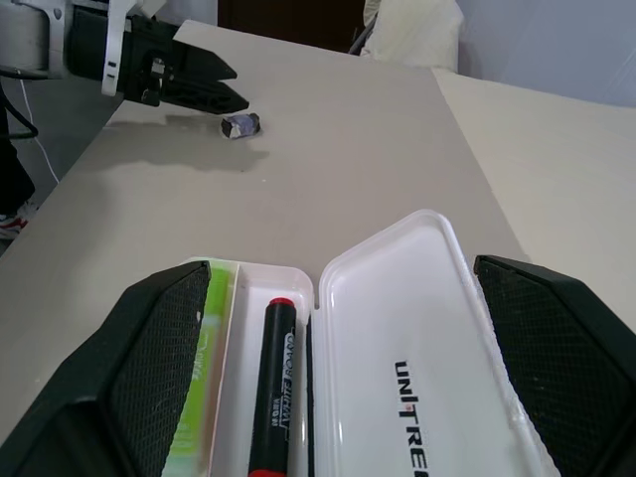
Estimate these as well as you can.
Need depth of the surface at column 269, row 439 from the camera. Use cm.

Somewhere near 17.8 cm.

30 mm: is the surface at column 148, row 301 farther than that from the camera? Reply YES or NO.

YES

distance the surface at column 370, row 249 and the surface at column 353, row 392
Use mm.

Somewhere around 76 mm.

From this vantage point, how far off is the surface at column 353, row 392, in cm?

The surface at column 353, row 392 sits about 19.5 cm away.

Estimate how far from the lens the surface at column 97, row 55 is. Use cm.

Somewhere near 28.4 cm.

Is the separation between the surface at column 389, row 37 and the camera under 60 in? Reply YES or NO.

YES

